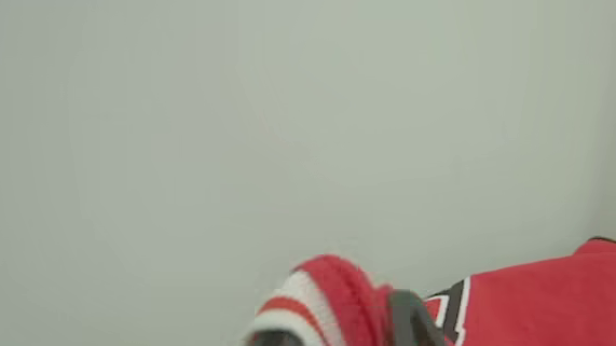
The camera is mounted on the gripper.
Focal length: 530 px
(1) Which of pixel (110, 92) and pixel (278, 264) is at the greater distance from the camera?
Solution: pixel (278, 264)
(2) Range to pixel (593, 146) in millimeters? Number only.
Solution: 1202
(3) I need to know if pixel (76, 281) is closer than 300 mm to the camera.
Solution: No.
